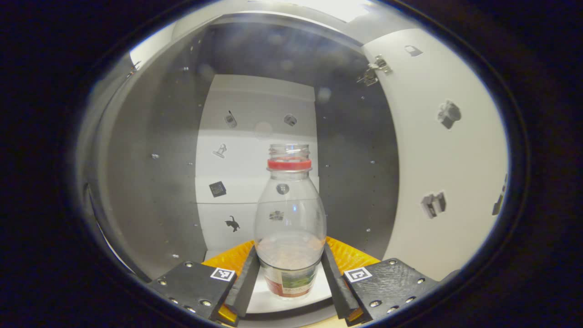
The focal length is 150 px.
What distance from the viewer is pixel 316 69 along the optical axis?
13.66 inches

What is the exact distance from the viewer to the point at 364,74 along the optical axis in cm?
24.3

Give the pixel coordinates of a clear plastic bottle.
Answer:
(289, 214)

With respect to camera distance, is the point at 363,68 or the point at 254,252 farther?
the point at 363,68

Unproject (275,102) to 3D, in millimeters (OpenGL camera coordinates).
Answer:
(-53, 239, -443)

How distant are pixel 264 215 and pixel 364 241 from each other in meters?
0.283

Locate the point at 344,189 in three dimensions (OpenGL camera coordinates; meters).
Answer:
(0.133, -0.068, -0.341)

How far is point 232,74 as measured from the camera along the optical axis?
373 mm

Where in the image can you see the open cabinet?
[155, 182]

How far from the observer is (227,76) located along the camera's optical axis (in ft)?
1.238

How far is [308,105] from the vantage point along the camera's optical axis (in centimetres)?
48.6

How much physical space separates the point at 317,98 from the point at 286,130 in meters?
0.192

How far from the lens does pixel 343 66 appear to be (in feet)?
0.958

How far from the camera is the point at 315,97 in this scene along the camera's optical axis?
48.4cm

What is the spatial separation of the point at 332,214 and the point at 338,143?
22.5 centimetres

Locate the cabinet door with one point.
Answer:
[437,150]

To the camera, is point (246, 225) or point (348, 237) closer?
point (348, 237)

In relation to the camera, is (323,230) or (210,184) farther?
(210,184)

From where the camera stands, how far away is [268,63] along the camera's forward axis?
0.322 meters

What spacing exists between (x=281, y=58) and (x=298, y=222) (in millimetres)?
425
